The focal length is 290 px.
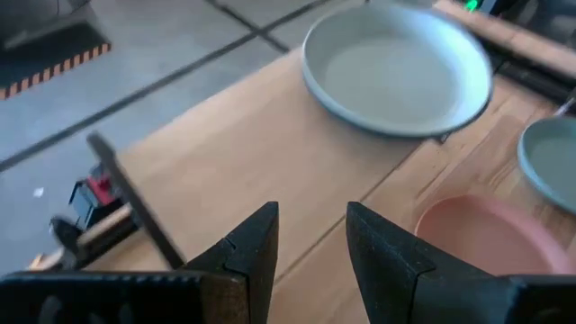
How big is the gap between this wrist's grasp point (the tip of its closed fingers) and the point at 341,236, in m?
0.298

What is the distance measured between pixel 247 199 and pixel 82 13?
2.944 m

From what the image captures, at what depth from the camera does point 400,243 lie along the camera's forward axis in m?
0.072

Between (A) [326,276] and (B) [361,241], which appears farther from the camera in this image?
(A) [326,276]

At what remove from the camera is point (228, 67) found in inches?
77.43

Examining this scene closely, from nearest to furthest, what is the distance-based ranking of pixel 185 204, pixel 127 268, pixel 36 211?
pixel 185 204 → pixel 127 268 → pixel 36 211

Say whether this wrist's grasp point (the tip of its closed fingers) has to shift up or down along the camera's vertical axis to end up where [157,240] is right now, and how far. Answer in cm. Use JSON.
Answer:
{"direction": "down", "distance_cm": 3.4}

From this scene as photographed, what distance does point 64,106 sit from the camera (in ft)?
5.745

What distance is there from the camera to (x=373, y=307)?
0.081m

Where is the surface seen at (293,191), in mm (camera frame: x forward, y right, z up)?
(262, 4, -24)

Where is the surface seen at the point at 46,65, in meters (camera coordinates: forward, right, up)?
(1.970, -1.664, 0.679)

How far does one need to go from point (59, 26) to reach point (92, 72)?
0.704 meters

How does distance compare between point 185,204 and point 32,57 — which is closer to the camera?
point 185,204

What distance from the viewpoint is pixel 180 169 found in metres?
0.274

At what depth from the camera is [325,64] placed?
12.89 inches

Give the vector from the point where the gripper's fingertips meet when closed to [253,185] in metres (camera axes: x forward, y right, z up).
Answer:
(0.155, -0.043, 0.000)

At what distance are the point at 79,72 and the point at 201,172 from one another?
2214mm

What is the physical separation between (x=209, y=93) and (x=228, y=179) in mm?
1679

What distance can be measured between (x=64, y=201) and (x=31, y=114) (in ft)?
2.404

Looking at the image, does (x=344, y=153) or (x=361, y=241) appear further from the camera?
(x=344, y=153)

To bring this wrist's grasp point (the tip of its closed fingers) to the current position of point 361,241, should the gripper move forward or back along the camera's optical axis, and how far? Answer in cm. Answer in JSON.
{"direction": "back", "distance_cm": 2.1}

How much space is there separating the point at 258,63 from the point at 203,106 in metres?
1.790

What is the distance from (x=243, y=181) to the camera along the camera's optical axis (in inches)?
10.53

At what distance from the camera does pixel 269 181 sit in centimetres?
26.7

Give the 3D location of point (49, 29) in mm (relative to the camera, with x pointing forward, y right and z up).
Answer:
(2203, -1832, 1034)

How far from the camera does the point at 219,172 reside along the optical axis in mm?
272

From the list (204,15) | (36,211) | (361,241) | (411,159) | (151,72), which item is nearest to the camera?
(361,241)
